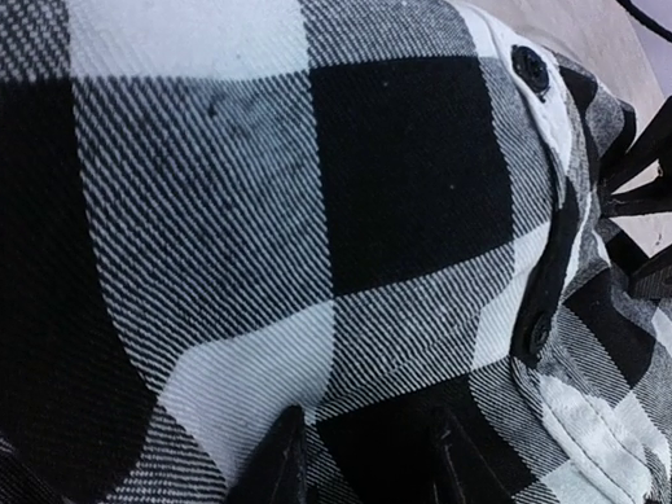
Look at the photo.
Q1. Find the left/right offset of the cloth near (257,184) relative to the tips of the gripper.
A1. Left 0.6 inches

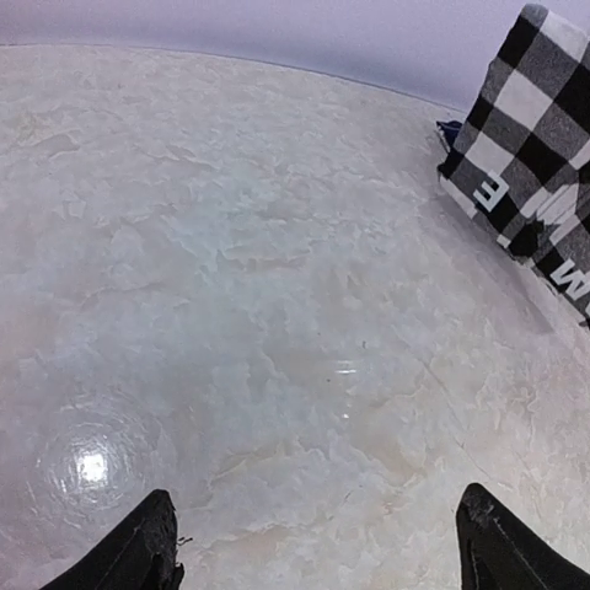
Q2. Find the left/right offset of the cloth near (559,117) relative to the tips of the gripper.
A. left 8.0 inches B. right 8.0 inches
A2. B

